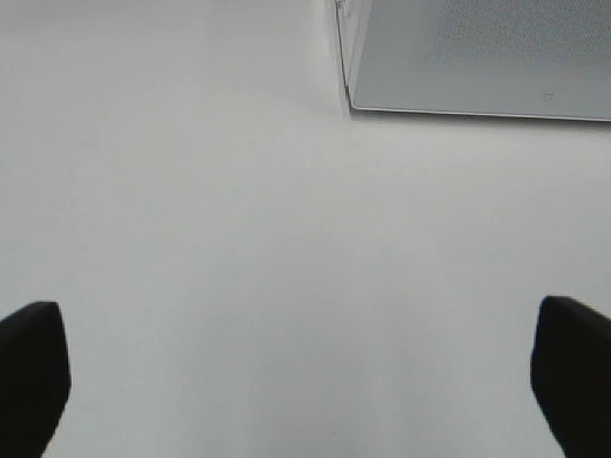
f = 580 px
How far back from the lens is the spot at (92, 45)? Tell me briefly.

The spot at (92, 45) is at a depth of 553 mm.

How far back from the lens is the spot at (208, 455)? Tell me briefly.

The spot at (208, 455) is at a depth of 327 mm.

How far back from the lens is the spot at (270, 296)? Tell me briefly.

The spot at (270, 296) is at a depth of 394 mm.

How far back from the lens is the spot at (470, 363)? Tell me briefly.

The spot at (470, 363) is at a depth of 376 mm.

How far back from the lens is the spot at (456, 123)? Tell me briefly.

The spot at (456, 123) is at a depth of 520 mm.

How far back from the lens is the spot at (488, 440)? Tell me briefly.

The spot at (488, 440) is at a depth of 346 mm.

